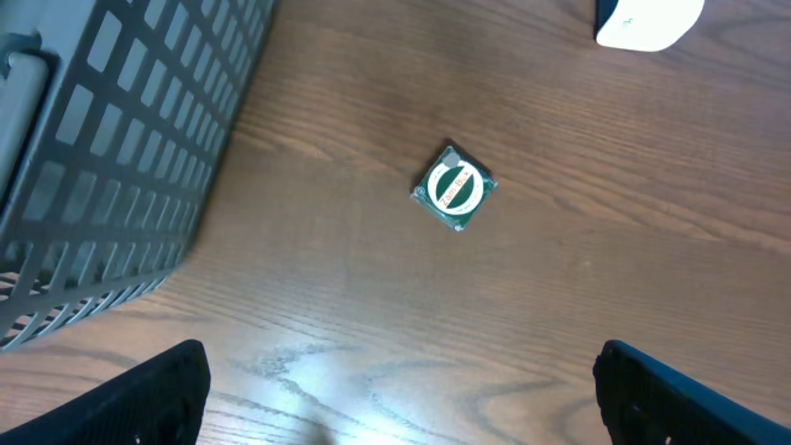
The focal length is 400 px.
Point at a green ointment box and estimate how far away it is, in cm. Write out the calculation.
Position in the image: (457, 184)
Opposite edges: (434, 214), (475, 161)
Span in pixels = √((475 − 434)² + (214 − 161)²) = 67 px
True span ≈ 6.8 cm
Depth = focal length × true span ÷ span in pixels = 400 × 6.8 ÷ 67 = 40.6 cm
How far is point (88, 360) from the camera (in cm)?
38.8
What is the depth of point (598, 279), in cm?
43.5
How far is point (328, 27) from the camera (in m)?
0.436
